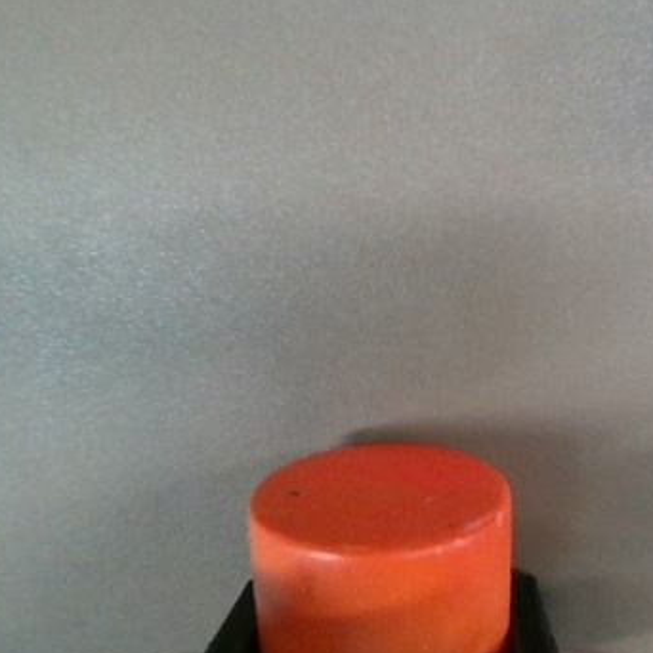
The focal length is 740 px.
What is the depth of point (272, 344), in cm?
14.9
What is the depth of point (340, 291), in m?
0.14
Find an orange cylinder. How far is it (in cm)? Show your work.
Location: (380, 543)
Edge pixels: (258, 614), (508, 614)
Span in pixels = 508 − 258 = 250 px
Actual span ≈ 4.2 cm
Distance from the camera = focal length × actual span ÷ span in pixels = 740 × 4.2 ÷ 250 = 12.4 cm
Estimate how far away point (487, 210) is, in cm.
13.9
